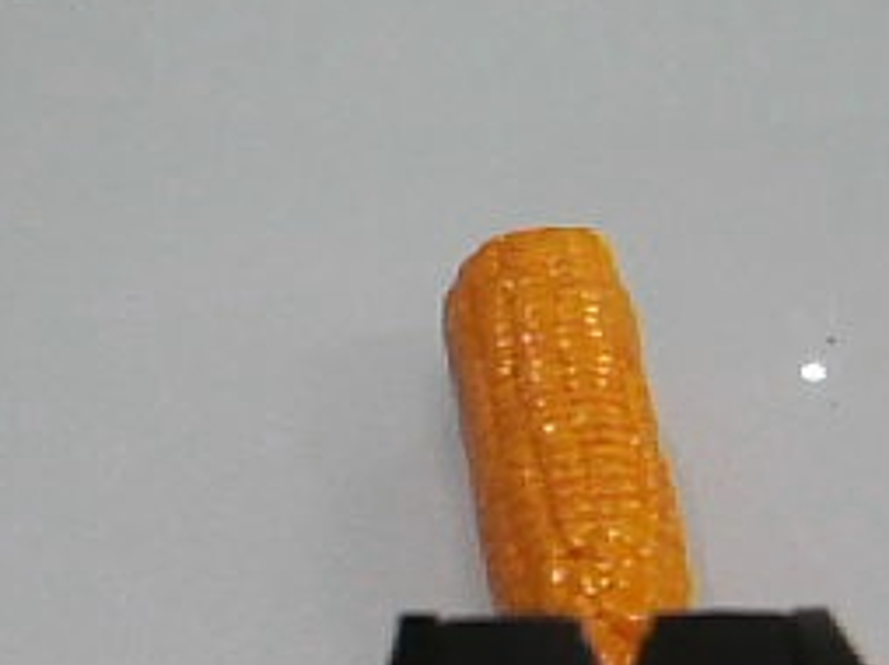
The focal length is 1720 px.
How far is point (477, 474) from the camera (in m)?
0.349
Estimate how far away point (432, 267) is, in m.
0.467
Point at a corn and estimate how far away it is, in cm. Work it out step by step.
Location: (582, 537)
Opposite edges: (474, 484), (660, 450)
Apparent size = √((660 - 474)² + (484 - 450)²) = 189 px
Actual size ≈ 3.7 cm
Distance = focal length · actual size / apparent size = 1720 · 3.7 / 189 = 33.7 cm
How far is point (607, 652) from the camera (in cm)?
30.3
